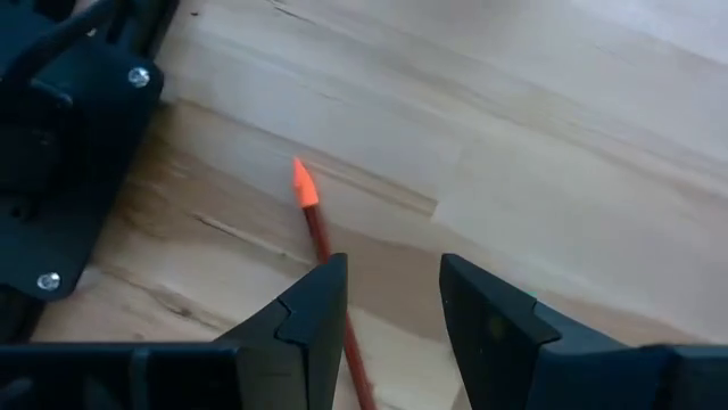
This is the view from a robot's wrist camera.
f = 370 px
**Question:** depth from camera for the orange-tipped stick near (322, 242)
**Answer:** About 0.190m.

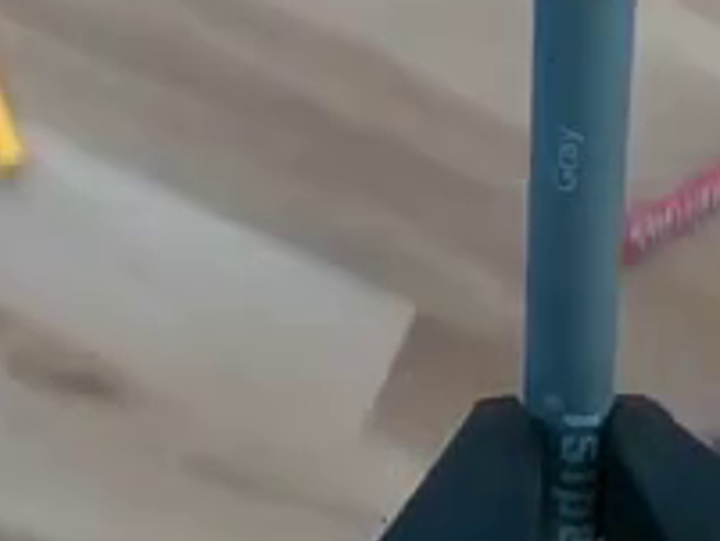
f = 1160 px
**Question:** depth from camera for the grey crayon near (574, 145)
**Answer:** About 0.092m.

